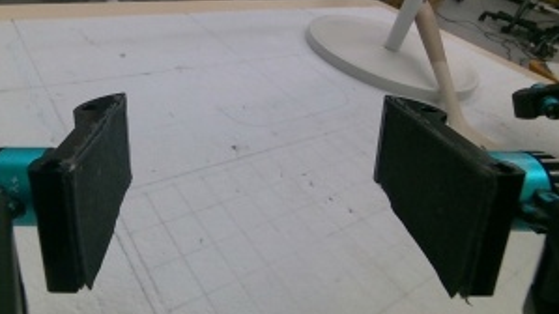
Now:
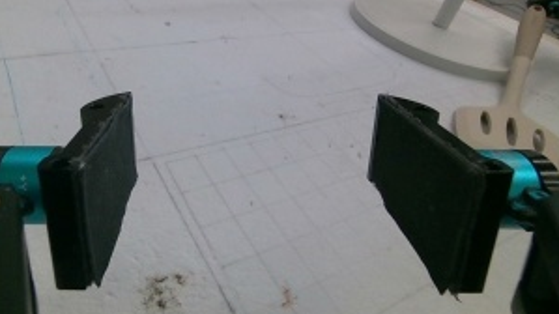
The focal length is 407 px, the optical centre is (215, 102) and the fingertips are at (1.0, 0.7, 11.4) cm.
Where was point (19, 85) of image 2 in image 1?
out of view
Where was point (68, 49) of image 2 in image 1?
[17, 85]
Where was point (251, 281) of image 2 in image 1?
out of view
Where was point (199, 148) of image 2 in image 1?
[149, 185]
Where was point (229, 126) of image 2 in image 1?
[181, 160]
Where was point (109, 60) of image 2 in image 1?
[60, 96]
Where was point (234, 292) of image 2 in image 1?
out of view
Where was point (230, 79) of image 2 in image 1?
[184, 110]
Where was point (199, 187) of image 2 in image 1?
[147, 227]
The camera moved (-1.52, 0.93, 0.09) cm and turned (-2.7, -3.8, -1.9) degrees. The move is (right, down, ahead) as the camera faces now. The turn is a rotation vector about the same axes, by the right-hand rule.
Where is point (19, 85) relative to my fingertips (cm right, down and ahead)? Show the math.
Match in image 1: out of view, so can't triangulate
Depth ≈ 27.5 cm
Right of the camera = (x - centre x) × depth / focal length = (19 - 215) × 27.5 / 407 = -13.2 cm
Down from the camera = (y - centre y) × depth / focal length = (85 - 102) × 27.5 / 407 = -1.1 cm
From the fingertips = (right, down, depth) - fingertips = (-13.2, -1.1, 27.5) - (1.0, 0.7, 11.4) = (-14.2, -1.8, 16.1) cm
Is that point where the fingertips would close? no
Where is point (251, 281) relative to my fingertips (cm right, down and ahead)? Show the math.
Match in image 1: out of view, so can't triangulate
Depth ≈ 18.8 cm
Right of the camera = (x - centre x) × depth / focal length = (251 - 215) × 18.8 / 407 = 1.7 cm
Down from the camera = (y - centre y) × depth / focal length = (281 - 102) × 18.8 / 407 = 8.3 cm
From the fingertips = (right, down, depth) - fingertips = (1.7, 8.3, 18.8) - (1.0, 0.7, 11.4) = (0.7, 7.6, 7.4) cm
Is that point where the fingertips would close? no
